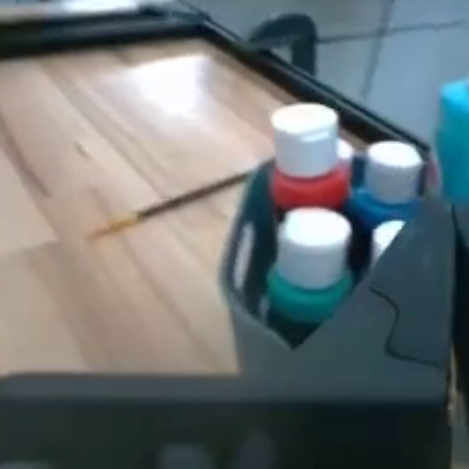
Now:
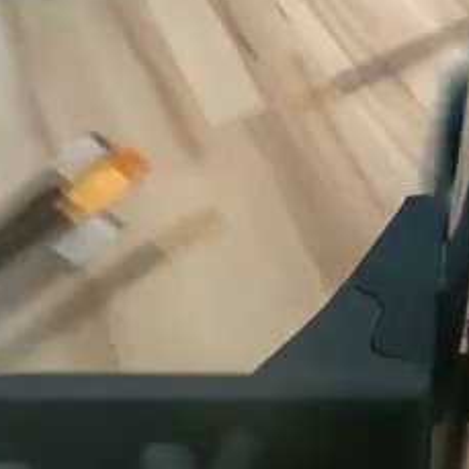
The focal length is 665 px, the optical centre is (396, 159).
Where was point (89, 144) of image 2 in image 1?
out of view
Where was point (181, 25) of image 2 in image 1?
out of view
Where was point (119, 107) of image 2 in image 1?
out of view
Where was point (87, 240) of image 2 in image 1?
out of view
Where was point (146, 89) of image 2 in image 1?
out of view
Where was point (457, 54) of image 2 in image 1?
hidden
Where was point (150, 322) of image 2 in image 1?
out of view
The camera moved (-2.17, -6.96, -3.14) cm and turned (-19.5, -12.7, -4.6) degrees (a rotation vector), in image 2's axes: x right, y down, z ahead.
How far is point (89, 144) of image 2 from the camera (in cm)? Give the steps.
Match in image 1: out of view, so can't triangulate
Estimated depth ≈ 41.4 cm
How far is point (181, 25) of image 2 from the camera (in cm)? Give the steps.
Match in image 1: out of view, so can't triangulate
Estimated depth ≈ 50.0 cm
